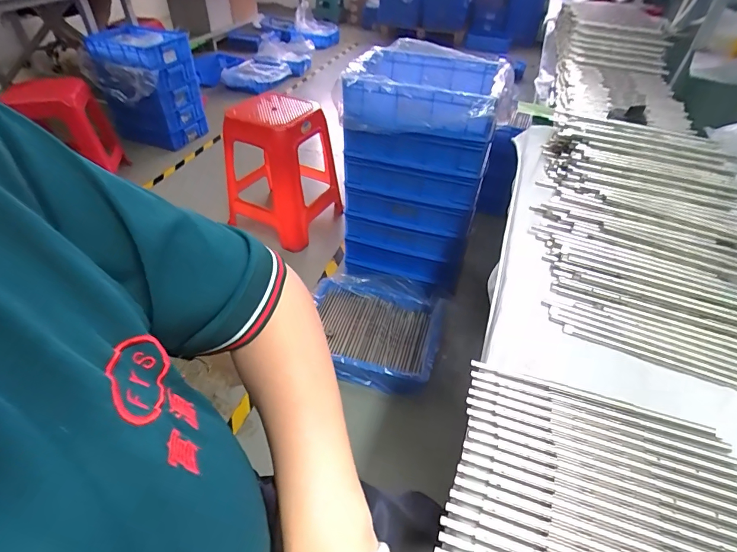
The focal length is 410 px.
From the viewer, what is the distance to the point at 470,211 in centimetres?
118.7

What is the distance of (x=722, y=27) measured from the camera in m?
1.179

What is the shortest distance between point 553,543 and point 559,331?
0.672 feet

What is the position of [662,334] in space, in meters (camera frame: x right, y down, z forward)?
(0.297, 0.060, 0.416)

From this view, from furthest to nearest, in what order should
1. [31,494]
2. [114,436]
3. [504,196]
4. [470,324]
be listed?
[504,196], [470,324], [114,436], [31,494]

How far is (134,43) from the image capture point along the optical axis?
2.016m

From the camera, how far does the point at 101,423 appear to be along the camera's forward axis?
16.0 centimetres

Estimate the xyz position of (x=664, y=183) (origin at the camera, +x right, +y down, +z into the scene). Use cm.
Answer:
(39.6, -12.4, 55.0)

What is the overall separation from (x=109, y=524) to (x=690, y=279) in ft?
1.829

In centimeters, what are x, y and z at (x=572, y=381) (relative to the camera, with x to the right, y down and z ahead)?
(18.4, 9.5, 37.1)

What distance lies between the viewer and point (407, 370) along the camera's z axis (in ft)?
3.851

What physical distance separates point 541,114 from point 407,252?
61.2cm

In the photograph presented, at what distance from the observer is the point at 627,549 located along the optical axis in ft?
0.909

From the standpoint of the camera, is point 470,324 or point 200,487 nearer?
point 200,487

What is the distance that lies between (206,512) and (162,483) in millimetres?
25

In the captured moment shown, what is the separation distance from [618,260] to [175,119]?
2.392m

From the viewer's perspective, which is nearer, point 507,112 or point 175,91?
point 507,112

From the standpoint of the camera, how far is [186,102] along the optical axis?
227.3cm

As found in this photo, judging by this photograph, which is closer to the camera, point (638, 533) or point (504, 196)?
point (638, 533)

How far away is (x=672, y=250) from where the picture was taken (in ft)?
1.605

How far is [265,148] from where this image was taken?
150.7cm

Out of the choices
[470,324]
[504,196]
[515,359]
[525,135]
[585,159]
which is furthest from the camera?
[504,196]

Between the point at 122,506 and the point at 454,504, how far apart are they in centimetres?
22.1
